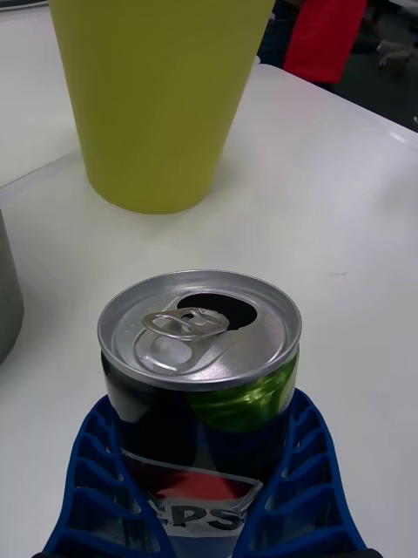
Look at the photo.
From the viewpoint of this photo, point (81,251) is 35 cm away.
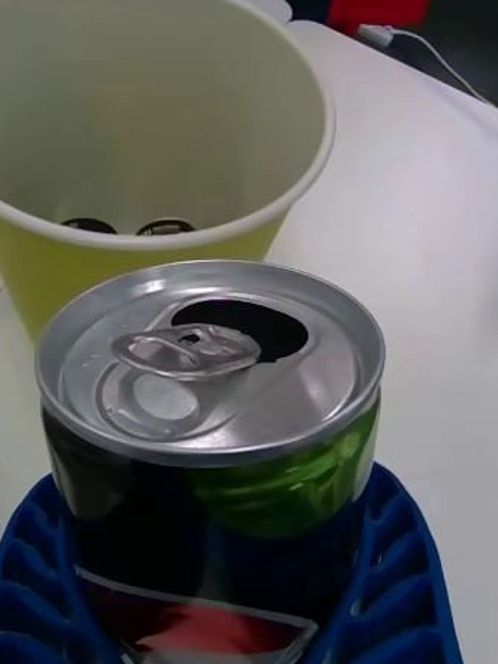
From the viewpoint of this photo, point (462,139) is 65 cm away.
